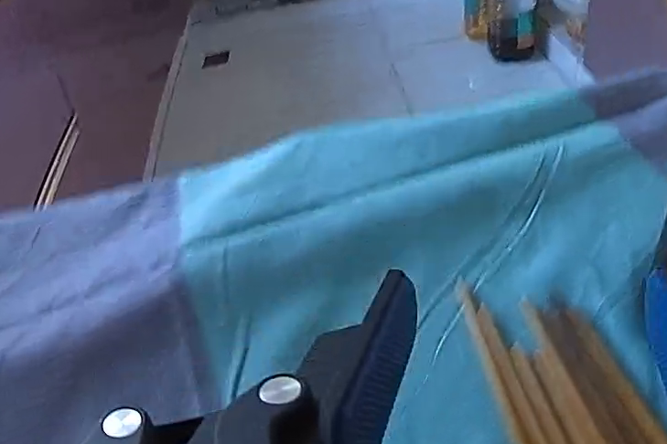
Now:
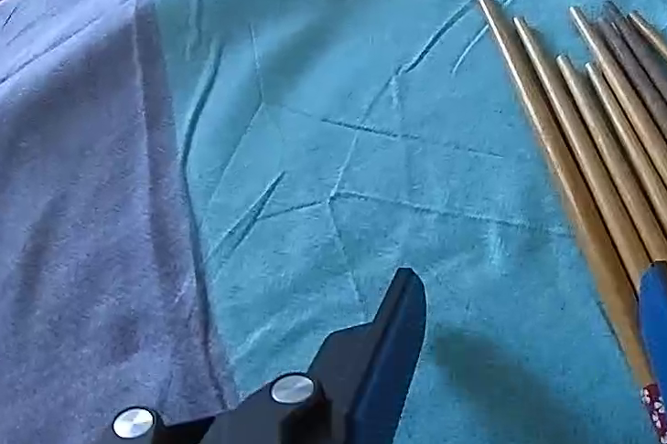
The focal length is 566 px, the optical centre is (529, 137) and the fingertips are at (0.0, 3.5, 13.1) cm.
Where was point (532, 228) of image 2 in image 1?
out of view
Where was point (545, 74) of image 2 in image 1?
[506, 358]
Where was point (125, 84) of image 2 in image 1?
[171, 347]
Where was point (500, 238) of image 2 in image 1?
out of view
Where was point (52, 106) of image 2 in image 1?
[106, 355]
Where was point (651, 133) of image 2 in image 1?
[583, 410]
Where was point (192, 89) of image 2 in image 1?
[232, 353]
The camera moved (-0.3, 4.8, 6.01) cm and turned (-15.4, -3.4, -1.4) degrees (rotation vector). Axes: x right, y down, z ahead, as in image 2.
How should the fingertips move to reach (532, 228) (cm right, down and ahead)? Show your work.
In image 1: out of view, so can't triangulate
Depth by eye ≈ 14.2 cm
Right of the camera = (x − centre x) × depth ÷ focal length = (532 − 529) × 14.2 ÷ 566 = 0.1 cm
Down from the camera = (y − centre y) × depth ÷ focal length = (228 − 137) × 14.2 ÷ 566 = 2.3 cm
From the fingertips = (right, down, depth) − fingertips = (0.1, 2.3, 14.2) − (0.0, 3.5, 13.1) = (0.1, -1.2, 1.1) cm
Between the fingers? maybe
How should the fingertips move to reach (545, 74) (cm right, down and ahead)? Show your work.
In image 1: (506, 358)
Lens distortion: too large to triangulate
Depth by eye ≈ 17.4 cm
Right of the camera = (x − centre x) × depth ÷ focal length = (545 − 529) × 17.4 ÷ 566 = 0.5 cm
Down from the camera = (y − centre y) × depth ÷ focal length = (74 − 137) × 17.4 ÷ 566 = -1.9 cm
From the fingertips = (right, down, depth) − fingertips = (0.5, -1.9, 17.4) − (0.0, 3.5, 13.1) = (0.5, -5.4, 4.3) cm
Between the fingers? no
